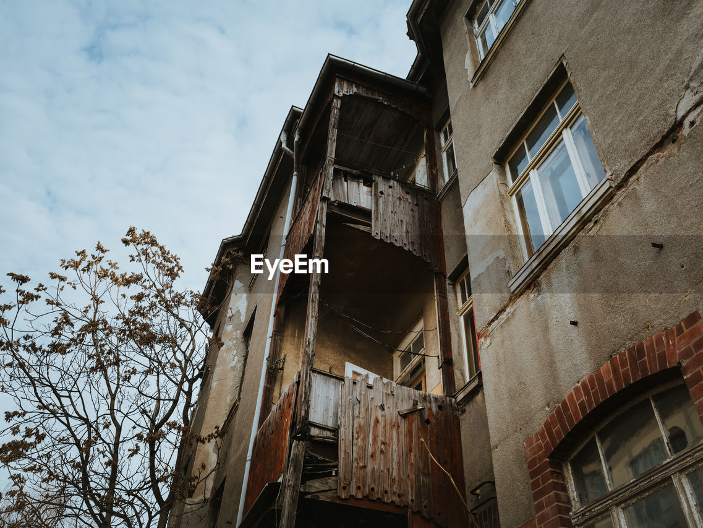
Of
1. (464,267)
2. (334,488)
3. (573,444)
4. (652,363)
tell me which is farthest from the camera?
(464,267)

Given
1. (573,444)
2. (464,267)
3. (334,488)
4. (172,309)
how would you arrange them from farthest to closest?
(172,309) > (464,267) > (334,488) > (573,444)

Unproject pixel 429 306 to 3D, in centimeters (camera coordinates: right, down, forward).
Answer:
(128, 69, 953)

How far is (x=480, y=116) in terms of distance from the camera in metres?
7.43

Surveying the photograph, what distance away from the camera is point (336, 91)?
1040 centimetres

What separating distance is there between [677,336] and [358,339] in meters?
7.60

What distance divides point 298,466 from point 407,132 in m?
7.31

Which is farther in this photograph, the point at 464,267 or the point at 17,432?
the point at 17,432

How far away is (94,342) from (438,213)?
7.38 metres

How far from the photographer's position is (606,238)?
14.8 feet

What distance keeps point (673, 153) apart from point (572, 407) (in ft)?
6.42

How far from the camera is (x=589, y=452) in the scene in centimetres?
436

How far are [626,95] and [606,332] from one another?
1.96 m

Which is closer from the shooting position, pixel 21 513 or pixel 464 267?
pixel 464 267

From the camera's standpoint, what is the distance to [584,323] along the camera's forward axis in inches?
177

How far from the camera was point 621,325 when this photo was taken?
4.12 m

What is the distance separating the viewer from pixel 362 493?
6071mm

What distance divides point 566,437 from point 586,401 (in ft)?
1.17

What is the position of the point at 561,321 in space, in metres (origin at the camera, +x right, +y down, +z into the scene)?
(1.73, 0.47, 4.78)

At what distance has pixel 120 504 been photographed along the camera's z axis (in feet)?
32.4

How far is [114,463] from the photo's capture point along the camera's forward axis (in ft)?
32.7

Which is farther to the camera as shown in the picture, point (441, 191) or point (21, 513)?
point (21, 513)

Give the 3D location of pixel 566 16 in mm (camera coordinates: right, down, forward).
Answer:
(2216, -2555, 6000)
